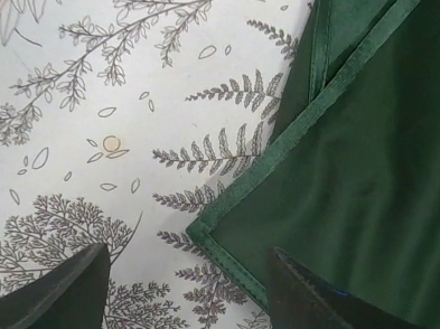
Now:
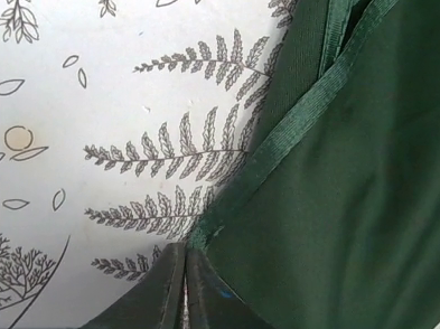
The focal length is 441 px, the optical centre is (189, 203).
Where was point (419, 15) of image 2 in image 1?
[409, 47]
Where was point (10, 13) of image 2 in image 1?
[109, 69]
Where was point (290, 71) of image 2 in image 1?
[299, 95]
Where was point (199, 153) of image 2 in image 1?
[234, 157]
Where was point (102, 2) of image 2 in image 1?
[163, 59]
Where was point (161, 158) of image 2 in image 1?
[206, 159]
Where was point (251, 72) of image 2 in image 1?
[271, 98]
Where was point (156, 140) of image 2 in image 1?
[201, 147]
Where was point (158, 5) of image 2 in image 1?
[200, 57]
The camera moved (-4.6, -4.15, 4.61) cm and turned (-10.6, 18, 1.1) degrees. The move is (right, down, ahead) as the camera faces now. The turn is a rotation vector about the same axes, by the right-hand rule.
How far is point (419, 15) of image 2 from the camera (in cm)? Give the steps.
In image 1: (409, 47)
Lens distortion: small
Without the rotation = (409, 47) rotated by (10.6, -18, -1.1) degrees = (262, -34)
Disparity in x = 262 - 419 = -157 px
Pixels from centre = 262 - 189 = 73 px
Depth = (focal length * move right - pixels from centre * move ahead) / disparity = (441 * (-4.6) - 73 * 4.61) / (-157) = (-2028.6 - 336.53) / (-157) = -2365.13 / (-157) = 15.1 cm
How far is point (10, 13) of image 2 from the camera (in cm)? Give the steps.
In image 1: (109, 69)
Lens distortion: small
Without the rotation = (109, 69) rotated by (10.6, -18, -1.1) degrees = (-67, -48)
Disparity in x = -67 - 10 = -77 px
Pixels from centre = -67 - 189 = -256 px
Depth = (focal length * move right - pixels from centre * move ahead) / disparity = (441 * (-4.6) - (-256) * 4.61) / (-77) = (-2028.6 - (-1180.16)) / (-77) = -848.44 / (-77) = 11.0 cm
